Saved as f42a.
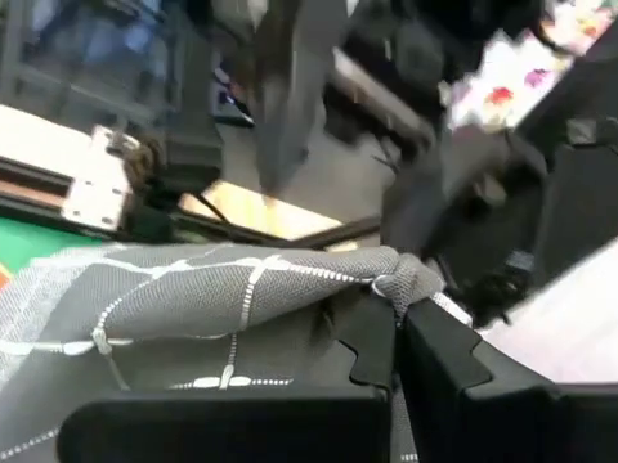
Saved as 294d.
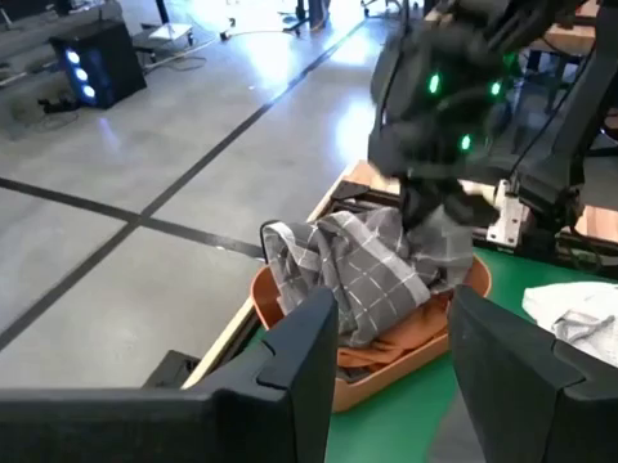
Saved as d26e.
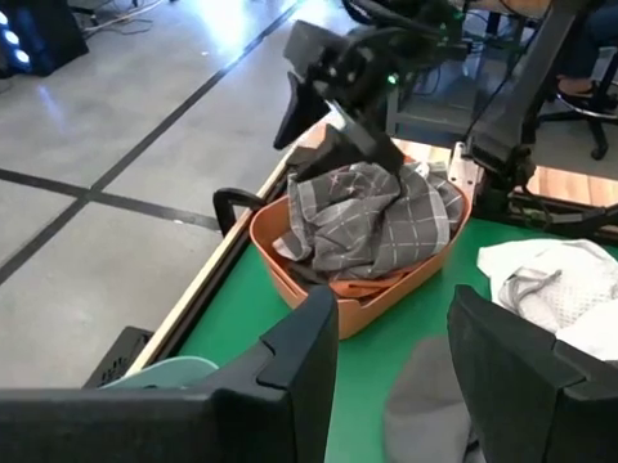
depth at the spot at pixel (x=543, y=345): 67 millimeters.
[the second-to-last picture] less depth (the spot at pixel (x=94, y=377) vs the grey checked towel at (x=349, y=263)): The grey checked towel at (x=349, y=263).
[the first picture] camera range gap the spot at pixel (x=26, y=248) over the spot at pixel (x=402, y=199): 273 millimeters.
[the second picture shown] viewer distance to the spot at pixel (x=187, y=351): 1590 millimeters.
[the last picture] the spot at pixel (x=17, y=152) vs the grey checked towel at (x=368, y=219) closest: The grey checked towel at (x=368, y=219).
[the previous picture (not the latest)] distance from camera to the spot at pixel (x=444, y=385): 520 millimeters.
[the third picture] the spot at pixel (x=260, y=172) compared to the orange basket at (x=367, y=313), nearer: The orange basket at (x=367, y=313).
